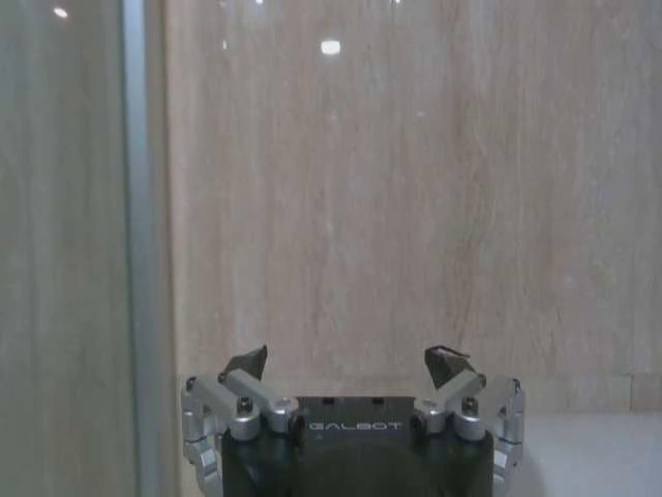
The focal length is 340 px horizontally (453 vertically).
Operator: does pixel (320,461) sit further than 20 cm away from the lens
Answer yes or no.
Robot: No
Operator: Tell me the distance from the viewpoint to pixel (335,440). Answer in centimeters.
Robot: 11.2 cm
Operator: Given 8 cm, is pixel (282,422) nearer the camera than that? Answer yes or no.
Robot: No
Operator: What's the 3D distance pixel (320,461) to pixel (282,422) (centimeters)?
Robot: 1.9 cm
